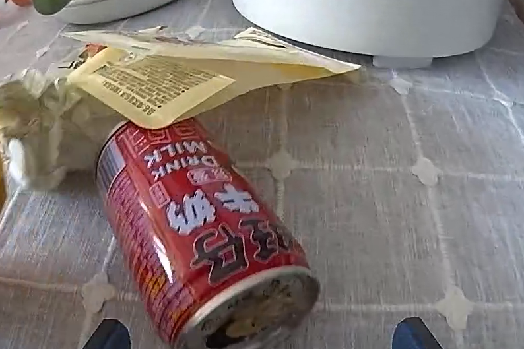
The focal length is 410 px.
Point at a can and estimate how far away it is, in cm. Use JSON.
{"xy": [203, 230], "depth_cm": 11.1}
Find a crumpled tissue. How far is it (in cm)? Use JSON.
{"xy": [43, 129], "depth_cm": 15.7}
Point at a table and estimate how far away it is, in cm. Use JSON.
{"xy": [458, 214], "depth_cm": 16.8}
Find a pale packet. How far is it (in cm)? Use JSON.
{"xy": [181, 68], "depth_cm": 16.4}
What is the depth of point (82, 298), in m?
0.152
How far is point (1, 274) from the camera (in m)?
0.159
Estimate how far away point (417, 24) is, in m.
0.210
